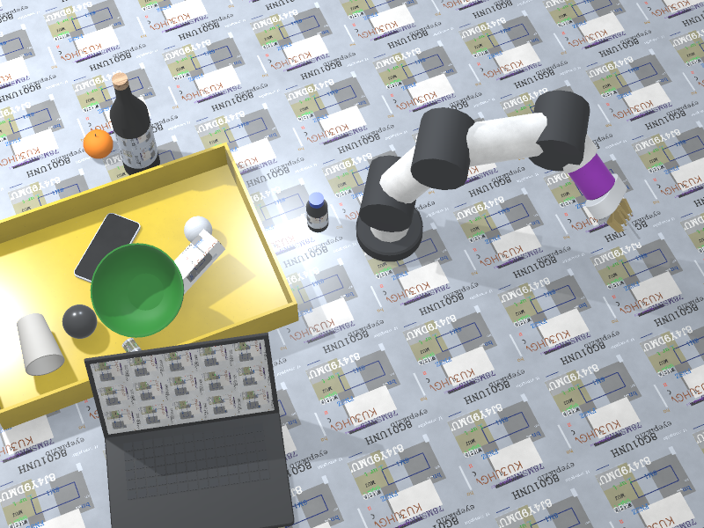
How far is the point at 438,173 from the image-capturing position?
2.548m

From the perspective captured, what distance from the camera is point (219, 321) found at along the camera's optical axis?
279.6 cm

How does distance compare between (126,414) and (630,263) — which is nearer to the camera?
(126,414)

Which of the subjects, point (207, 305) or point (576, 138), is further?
point (207, 305)

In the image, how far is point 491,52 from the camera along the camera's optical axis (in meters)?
3.101

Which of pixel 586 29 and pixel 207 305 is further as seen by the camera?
pixel 586 29

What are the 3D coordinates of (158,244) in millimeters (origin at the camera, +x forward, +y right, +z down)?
(2880, -391, -40)

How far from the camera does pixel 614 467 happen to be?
2.647m

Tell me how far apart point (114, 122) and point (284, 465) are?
29.61 inches

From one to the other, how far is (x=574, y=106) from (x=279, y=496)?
35.28 inches

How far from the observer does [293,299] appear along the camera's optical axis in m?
2.737

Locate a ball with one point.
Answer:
(79, 321)

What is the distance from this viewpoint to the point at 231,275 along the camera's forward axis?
9.334 ft

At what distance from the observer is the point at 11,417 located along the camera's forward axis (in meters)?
2.664

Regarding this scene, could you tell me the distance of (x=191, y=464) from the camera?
8.683ft

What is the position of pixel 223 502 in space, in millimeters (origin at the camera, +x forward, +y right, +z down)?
(2611, -237, 438)

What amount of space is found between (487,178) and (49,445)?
3.385 feet

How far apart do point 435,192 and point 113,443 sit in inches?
32.66
